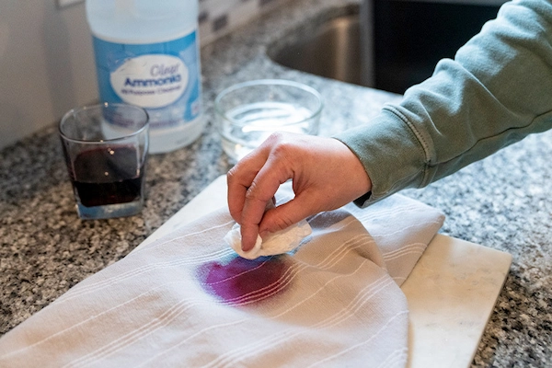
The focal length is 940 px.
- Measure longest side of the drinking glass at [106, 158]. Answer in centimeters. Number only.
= 10.3
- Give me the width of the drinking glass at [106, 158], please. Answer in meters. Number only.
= 0.073
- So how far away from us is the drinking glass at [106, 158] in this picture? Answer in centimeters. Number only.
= 83.2
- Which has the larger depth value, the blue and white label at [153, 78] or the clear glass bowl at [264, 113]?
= clear glass bowl
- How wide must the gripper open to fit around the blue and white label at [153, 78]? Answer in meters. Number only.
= 0.106
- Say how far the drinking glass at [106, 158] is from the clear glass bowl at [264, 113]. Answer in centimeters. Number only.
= 25.0
